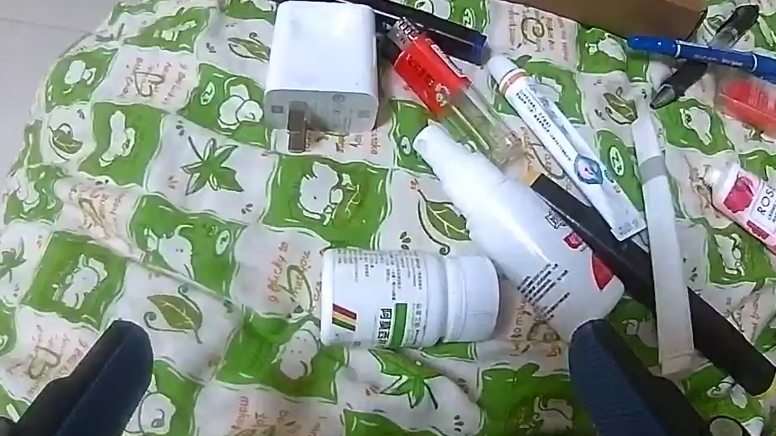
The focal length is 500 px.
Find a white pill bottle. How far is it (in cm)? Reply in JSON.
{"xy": [408, 301], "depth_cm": 15.3}
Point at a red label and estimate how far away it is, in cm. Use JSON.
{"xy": [449, 95], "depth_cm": 20.2}
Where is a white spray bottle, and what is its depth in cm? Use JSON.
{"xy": [505, 216], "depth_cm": 16.9}
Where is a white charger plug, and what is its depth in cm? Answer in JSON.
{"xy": [324, 71], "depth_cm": 19.5}
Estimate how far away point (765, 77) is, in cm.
21.6
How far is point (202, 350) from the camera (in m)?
0.16
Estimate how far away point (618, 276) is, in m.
0.17
